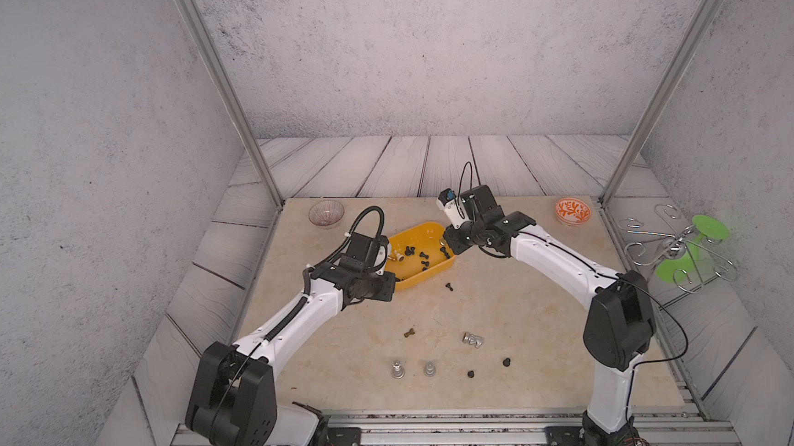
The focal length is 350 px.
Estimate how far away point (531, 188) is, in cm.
124.3
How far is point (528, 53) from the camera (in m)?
0.894
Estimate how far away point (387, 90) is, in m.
0.972
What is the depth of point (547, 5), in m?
0.813
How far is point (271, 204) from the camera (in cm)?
124.5
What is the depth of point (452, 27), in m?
0.849
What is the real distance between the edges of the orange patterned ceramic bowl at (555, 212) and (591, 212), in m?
0.113
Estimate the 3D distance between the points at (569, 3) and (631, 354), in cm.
76.9
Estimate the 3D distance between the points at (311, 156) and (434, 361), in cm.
74.0
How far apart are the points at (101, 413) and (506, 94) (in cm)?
111.5
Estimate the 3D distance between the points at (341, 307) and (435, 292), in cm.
44.0
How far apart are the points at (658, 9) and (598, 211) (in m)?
0.624
